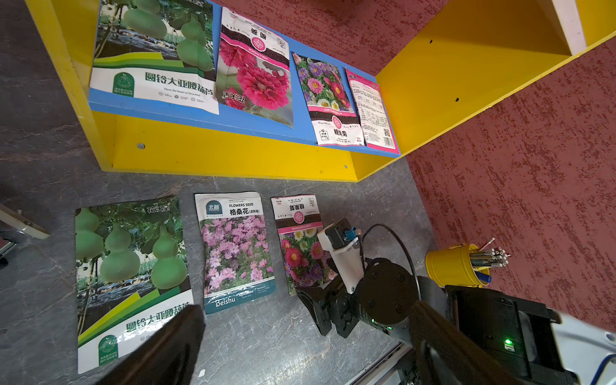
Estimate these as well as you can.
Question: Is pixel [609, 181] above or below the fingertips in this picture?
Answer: above

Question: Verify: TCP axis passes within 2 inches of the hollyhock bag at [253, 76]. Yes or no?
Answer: no

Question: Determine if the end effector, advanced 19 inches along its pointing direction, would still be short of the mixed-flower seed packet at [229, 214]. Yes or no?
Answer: no

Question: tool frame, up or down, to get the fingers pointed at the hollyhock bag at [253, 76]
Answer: up

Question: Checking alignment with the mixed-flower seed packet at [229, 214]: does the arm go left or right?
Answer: left

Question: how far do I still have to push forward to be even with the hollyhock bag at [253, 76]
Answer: 11.1 inches

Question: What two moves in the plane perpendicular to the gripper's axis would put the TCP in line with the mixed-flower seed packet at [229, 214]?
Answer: 5.1 inches to the left, 4.4 inches down

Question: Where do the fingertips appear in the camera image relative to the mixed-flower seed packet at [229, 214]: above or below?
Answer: below

